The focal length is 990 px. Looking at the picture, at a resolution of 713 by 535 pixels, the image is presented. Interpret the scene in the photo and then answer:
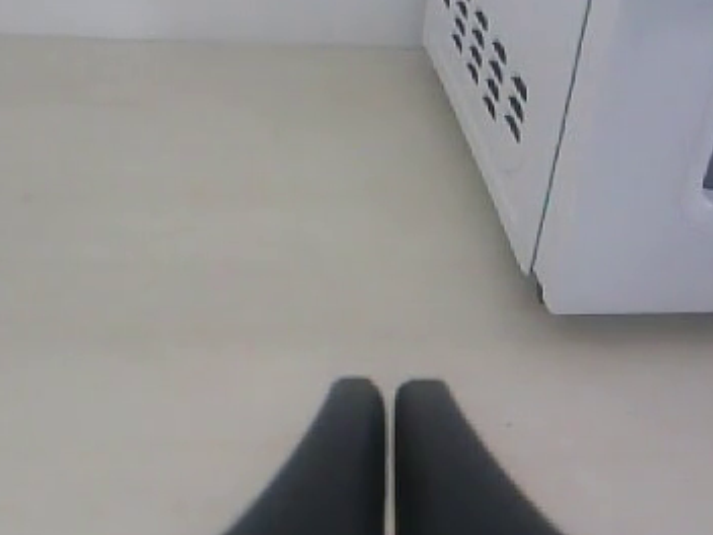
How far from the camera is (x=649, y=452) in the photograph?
38.2 cm

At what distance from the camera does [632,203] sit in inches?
15.19

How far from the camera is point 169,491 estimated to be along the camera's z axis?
35.4cm

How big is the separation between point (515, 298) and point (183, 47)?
319mm

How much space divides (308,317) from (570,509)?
14.1cm

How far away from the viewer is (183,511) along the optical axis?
347 millimetres

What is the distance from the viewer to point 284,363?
0.411m

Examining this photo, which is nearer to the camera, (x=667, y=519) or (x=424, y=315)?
(x=667, y=519)

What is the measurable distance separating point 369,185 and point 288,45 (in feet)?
0.611

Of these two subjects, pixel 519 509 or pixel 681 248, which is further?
pixel 681 248

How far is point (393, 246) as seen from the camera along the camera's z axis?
48.6cm

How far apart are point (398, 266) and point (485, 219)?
65mm

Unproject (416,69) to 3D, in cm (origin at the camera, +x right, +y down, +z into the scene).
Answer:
(4.0, -13.2, 66.0)

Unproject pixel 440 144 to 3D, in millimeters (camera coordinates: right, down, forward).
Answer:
(49, -71, 575)

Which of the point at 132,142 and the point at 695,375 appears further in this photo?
the point at 132,142

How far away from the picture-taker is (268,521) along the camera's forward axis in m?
0.083

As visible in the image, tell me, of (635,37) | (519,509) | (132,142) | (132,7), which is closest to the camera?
(519,509)

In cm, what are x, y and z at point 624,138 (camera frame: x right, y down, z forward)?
(9.8, -4.7, 36.0)

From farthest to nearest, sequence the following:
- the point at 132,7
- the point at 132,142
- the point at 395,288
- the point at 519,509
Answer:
the point at 132,7
the point at 132,142
the point at 395,288
the point at 519,509

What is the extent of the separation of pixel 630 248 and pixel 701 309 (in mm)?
52

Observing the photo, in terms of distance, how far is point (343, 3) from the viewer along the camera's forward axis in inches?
25.76

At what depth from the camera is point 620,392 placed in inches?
16.16

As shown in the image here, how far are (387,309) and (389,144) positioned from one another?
15.5cm
